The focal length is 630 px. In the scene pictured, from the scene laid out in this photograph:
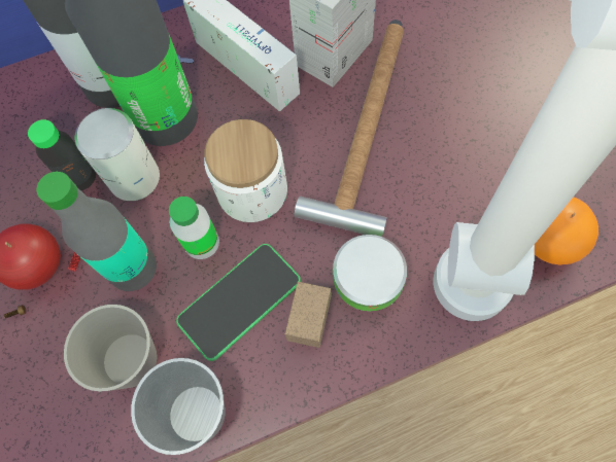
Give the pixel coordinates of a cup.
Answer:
(109, 349)

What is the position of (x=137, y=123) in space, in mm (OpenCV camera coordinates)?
(-214, -134, 784)

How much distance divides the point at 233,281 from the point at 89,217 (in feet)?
0.67

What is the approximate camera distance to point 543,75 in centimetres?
84.4

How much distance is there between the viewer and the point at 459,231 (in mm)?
635

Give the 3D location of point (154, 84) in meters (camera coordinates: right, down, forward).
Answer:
(-0.175, -0.166, 0.708)

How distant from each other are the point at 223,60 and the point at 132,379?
445mm

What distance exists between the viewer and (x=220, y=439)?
692 mm

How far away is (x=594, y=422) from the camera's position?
1559 millimetres

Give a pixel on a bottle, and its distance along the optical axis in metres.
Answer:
(193, 227), 0.692 metres

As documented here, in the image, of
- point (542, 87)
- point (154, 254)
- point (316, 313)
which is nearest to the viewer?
point (316, 313)

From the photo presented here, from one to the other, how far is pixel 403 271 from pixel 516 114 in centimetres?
28.3

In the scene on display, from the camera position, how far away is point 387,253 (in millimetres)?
724

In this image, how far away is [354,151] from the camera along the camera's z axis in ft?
2.58

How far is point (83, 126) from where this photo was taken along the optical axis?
70.2 cm

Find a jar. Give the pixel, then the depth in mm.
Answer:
[246, 170], 686 mm

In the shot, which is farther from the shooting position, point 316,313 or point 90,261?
point 316,313

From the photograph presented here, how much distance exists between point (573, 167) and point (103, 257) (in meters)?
0.46

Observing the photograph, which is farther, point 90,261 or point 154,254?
point 154,254

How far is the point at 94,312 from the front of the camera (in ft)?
2.20
